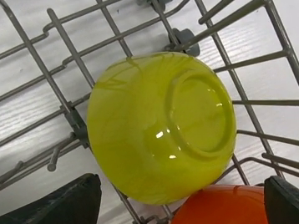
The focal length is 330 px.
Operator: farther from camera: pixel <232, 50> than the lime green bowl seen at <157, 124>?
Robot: yes
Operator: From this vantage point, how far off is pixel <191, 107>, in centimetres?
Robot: 19.7 centimetres.
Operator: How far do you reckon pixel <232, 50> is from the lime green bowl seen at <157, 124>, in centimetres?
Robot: Roughly 16.9 centimetres.
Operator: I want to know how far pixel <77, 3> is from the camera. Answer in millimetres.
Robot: Roughly 297 millimetres from the viewpoint.
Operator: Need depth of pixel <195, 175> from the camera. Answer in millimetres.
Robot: 194 millimetres from the camera.
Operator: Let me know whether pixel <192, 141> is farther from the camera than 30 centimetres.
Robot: no
